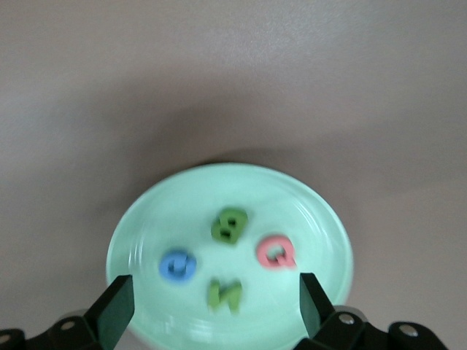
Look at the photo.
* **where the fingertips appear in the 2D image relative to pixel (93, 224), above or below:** below
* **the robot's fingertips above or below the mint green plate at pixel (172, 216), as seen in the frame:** below
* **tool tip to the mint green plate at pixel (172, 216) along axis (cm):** 7.4
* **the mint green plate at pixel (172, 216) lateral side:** left
